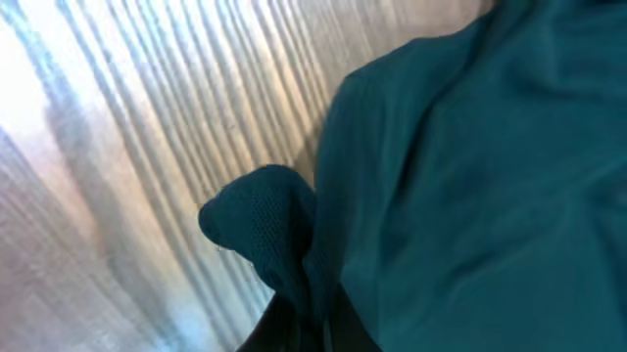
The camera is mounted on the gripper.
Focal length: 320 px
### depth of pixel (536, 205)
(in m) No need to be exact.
0.24 m

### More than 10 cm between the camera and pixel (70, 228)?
yes

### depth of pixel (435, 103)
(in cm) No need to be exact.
20 cm

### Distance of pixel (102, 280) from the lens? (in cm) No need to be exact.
17 cm

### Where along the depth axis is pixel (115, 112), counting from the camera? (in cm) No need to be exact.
16 cm

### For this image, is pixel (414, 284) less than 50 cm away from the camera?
yes

